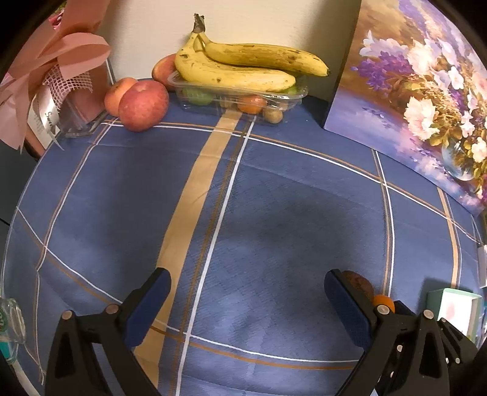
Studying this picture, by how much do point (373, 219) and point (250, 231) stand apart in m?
0.148

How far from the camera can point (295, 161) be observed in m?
0.208

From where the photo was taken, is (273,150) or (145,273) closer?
(145,273)

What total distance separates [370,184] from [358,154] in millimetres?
52

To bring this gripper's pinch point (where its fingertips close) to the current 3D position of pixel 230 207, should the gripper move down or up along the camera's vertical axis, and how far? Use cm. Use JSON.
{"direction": "up", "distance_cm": 4.1}

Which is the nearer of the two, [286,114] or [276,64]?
[276,64]

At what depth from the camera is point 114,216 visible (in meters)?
0.167

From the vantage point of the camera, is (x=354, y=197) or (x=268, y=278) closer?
(x=268, y=278)

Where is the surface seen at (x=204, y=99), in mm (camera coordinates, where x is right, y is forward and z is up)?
(-59, 223, 160)

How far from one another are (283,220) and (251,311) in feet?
0.293

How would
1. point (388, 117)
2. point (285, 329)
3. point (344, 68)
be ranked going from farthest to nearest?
point (388, 117) → point (344, 68) → point (285, 329)

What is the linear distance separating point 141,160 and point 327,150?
23.9cm

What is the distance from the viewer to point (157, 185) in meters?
0.184

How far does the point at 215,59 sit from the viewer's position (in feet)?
0.648

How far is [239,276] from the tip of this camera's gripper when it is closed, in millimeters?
31

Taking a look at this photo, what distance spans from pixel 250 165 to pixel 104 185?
0.181 metres

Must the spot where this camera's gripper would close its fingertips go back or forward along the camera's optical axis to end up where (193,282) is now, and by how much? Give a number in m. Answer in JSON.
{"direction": "forward", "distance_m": 0.019}

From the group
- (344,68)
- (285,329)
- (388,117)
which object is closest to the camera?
(285,329)

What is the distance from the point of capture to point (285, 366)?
12.4 centimetres

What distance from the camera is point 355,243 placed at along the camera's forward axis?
172 millimetres

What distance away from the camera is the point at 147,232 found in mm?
163

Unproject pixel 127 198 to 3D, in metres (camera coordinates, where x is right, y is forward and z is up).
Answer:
(-0.132, 0.176, 0.017)

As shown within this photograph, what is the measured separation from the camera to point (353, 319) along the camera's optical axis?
69 millimetres

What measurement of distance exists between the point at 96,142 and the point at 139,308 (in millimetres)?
289

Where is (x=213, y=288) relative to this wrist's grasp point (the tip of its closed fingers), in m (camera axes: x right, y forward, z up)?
(-0.027, 0.018, -0.029)

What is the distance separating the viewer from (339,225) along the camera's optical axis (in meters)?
0.179

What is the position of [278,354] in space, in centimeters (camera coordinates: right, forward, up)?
(2.9, 12.9, -12.3)
